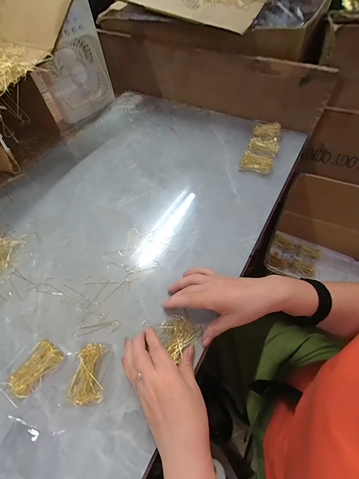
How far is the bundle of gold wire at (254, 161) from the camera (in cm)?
52.7
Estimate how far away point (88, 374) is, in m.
0.304
